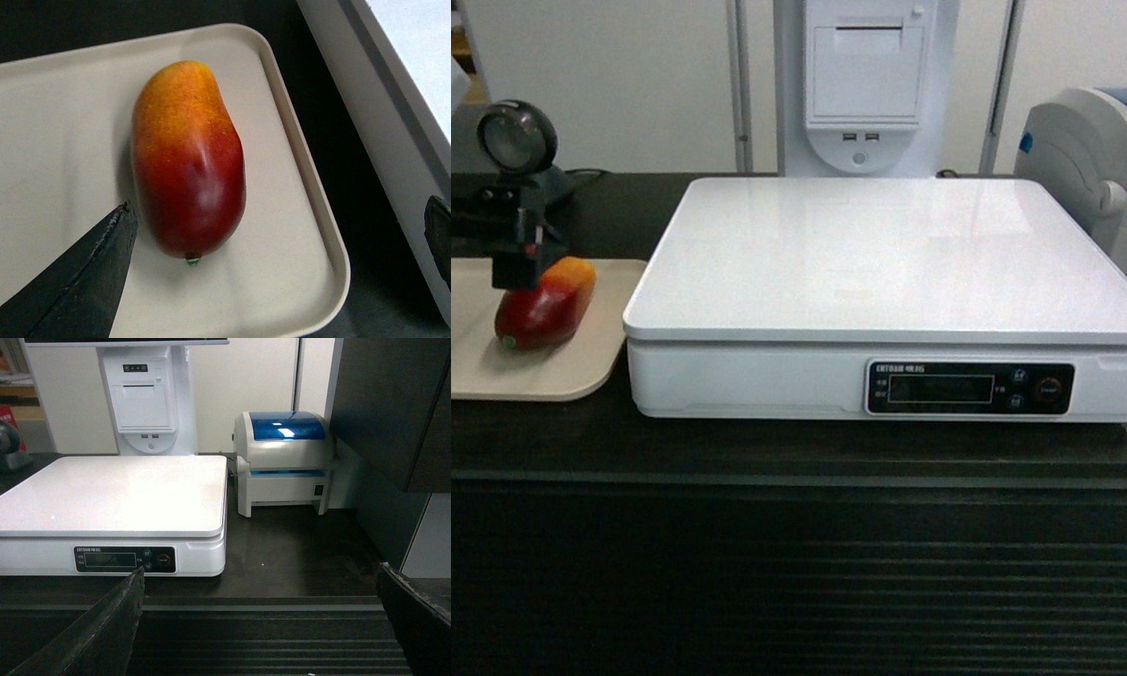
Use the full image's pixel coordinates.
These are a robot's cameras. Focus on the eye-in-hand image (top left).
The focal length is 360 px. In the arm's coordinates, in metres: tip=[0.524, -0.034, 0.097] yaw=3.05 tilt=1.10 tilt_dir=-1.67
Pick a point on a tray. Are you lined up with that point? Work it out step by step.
Tray: pixel (33, 149)
Spot straight below the gripper: (265, 283)
Error right in the picture ≈ -0.153 m
Error up in the picture ≈ 0.087 m
Picture right, in the arm's axes = (cos(yaw), sin(yaw)) = (cos(3.05), sin(3.05)) = (-0.996, 0.091)
Picture up, in the arm's axes = (-sin(yaw), cos(yaw)) = (-0.091, -0.996)
Move = error right · picture right + error up · picture up = -0.153 · (-0.996, 0.091) + 0.087 · (-0.091, -0.996) = (0.144, -0.101) m
Goal = tip + move = (0.524, -0.034) + (0.144, -0.101) = (0.668, -0.135) m
Length of the move = √(0.144² + (-0.101)²) = 0.176 m
Lined up (within 0.02 m)? 0.176 ≥ 0.02, so no
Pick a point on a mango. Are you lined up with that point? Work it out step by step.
Mango: pixel (186, 160)
Spot straight below the gripper: (265, 283)
Error right in the picture ≈ -0.038 m
Error up in the picture ≈ 0.050 m
Picture right, in the arm's axes = (cos(yaw), sin(yaw)) = (cos(3.05), sin(3.05)) = (-0.996, 0.091)
Picture up, in the arm's axes = (-sin(yaw), cos(yaw)) = (-0.091, -0.996)
Move = error right · picture right + error up · picture up = -0.038 · (-0.996, 0.091) + 0.050 · (-0.091, -0.996) = (0.033, -0.053) m
Goal = tip + move = (0.524, -0.034) + (0.033, -0.053) = (0.557, -0.087) m
Length of the move = √(0.033² + (-0.053)²) = 0.062 m
Lined up (within 0.02 m)? 0.062 ≥ 0.02, so no
